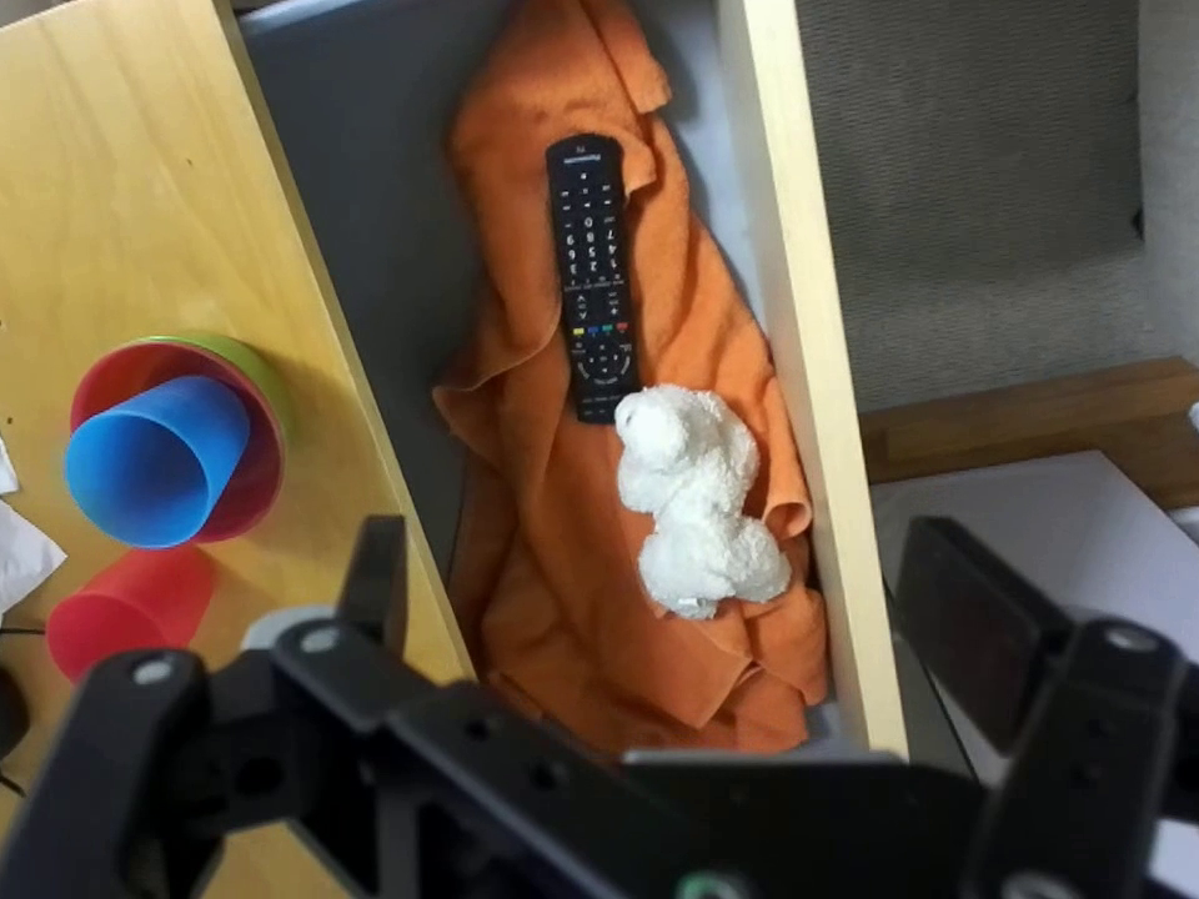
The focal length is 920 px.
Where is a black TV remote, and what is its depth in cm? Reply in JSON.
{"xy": [592, 270], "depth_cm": 66.1}
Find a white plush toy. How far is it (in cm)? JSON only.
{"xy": [702, 500], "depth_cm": 64.7}
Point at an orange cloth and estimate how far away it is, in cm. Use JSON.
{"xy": [538, 488], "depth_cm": 73.3}
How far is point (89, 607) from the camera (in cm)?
50.4
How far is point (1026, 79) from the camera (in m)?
1.071
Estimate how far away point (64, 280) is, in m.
0.522
